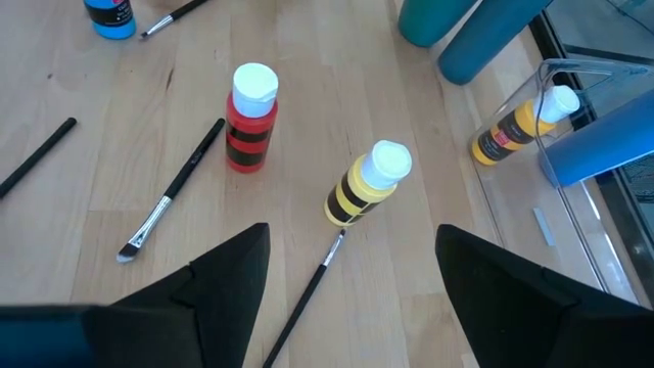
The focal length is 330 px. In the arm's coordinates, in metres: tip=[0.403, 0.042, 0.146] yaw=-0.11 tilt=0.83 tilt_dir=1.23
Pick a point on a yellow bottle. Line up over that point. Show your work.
Yellow bottle: pixel (363, 184)
Where the gripper would land: (286, 294)
Gap right in the image ≈ 0.037 m
Gap up in the image ≈ 0.062 m
Image right, in the arm's axes = (cos(yaw), sin(yaw)) = (cos(-0.11), sin(-0.11)) = (0.994, -0.110)
Image up, in the arm's axes = (-sin(yaw), cos(yaw)) = (0.110, 0.994)
Move = gap right · image right + gap up · image up = 0.037 · (0.994, -0.110) + 0.062 · (0.110, 0.994) = (0.044, 0.058) m
New position = tip + move = (0.403, 0.042) + (0.044, 0.058) = (0.447, 0.100) m
Distance to move = √(0.044² + 0.058²) = 0.073 m
Lined up before the move (within 0.02 m)? 0.073 ≥ 0.02, so no
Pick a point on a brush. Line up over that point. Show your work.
Brush: pixel (308, 297)
Where the gripper would land: (286, 294)
Gap right in the image ≈ 0.016 m
Gap up in the image ≈ -0.002 m
Image right, in the arm's axes = (cos(yaw), sin(yaw)) = (cos(-0.11), sin(-0.11)) = (0.994, -0.110)
Image up, in the arm's axes = (-sin(yaw), cos(yaw)) = (0.110, 0.994)
Move = gap right · image right + gap up · image up = 0.016 · (0.994, -0.110) + (-0.002) · (0.110, 0.994) = (0.016, -0.004) m
New position = tip + move = (0.403, 0.042) + (0.016, -0.004) = (0.419, 0.038) m
Distance to move = √(0.016² + (-0.004)²) = 0.016 m
Lined up before the move (within 0.02 m)? 0.016 < 0.02, so yes
